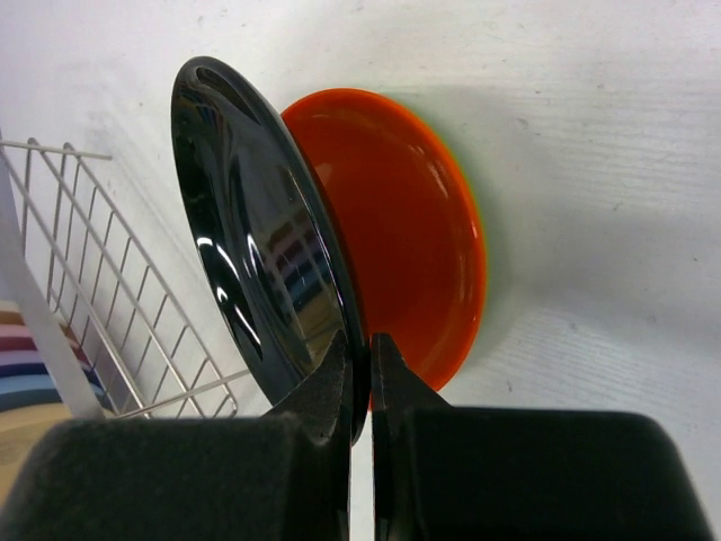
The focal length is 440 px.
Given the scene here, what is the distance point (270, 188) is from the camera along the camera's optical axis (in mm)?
176

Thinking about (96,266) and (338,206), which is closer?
(338,206)

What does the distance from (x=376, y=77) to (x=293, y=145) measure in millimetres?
95

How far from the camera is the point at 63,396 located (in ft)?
0.768

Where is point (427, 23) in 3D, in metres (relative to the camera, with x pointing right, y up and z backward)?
(0.025, 0.104, -0.182)

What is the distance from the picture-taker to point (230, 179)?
19.4 centimetres

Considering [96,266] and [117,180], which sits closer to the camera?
[117,180]

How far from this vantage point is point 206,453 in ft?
0.107

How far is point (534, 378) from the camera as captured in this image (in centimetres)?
18.6

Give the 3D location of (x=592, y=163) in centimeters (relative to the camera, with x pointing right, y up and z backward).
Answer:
(8.0, 3.9, -15.6)

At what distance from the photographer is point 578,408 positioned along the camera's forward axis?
17.7cm

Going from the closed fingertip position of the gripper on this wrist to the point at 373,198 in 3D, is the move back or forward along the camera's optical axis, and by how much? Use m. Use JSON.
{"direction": "forward", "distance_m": 0.052}

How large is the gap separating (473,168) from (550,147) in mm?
31

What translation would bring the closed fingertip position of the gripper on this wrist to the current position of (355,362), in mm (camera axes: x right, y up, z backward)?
(-1, -1, 26)

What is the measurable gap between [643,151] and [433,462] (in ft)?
0.493

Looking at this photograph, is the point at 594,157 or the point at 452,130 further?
the point at 452,130

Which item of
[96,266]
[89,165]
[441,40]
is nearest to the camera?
[441,40]

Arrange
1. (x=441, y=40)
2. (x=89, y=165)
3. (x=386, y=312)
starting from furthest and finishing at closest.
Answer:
(x=89, y=165), (x=386, y=312), (x=441, y=40)

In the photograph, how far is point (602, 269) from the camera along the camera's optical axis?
0.527ft

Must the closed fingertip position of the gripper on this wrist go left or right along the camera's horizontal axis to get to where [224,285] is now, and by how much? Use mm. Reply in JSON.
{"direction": "left", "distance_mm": 70}

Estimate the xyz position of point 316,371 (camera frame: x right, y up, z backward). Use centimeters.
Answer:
(-1.2, -2.3, -10.5)

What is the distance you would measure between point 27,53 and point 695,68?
1.843 feet

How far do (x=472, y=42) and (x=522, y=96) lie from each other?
30 millimetres

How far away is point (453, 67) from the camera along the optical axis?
0.588 ft

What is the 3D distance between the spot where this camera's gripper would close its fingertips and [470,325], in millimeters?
50

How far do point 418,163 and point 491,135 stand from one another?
0.031m

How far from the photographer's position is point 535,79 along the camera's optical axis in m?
0.161
